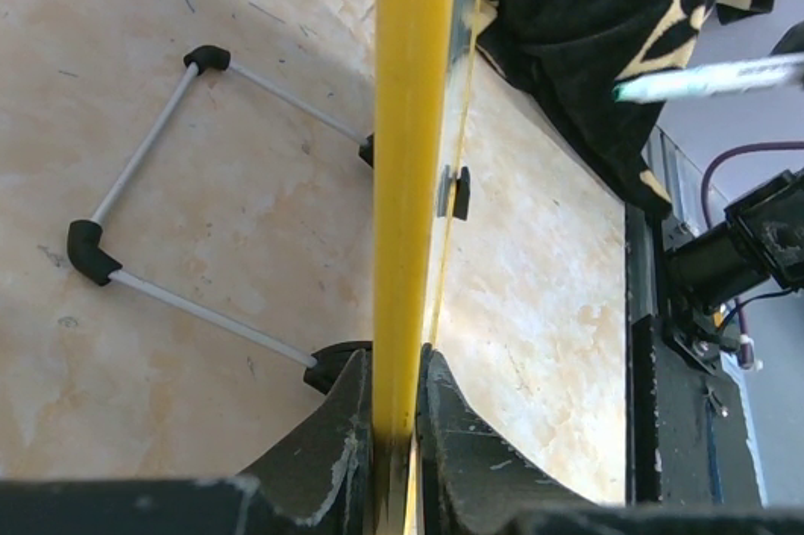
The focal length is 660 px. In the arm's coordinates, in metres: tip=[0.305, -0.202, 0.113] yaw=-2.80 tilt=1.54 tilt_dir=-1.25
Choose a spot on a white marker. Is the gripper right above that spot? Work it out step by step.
White marker: at (765, 73)
Where the gripper would land: (212, 505)
Gap right in the image ~ 0.101 m
Gap up in the image ~ 0.111 m
Image right, in the arm's axes = (cos(yaw), sin(yaw)) = (cos(-2.80), sin(-2.80)) = (-0.942, -0.335)
Image up, in the arm's axes = (-sin(yaw), cos(yaw)) = (0.335, -0.942)
Move = gap right * image right + gap up * image up = 0.101 * (-0.942, -0.335) + 0.111 * (0.335, -0.942) = (-0.058, -0.138) m
Target = tip + move = (0.305, -0.202) + (-0.058, -0.138) = (0.247, -0.340) m
Distance to move = sqrt((-0.058)**2 + (-0.138)**2) = 0.150 m
Lined up (within 0.02 m)? 0.150 >= 0.02, so no
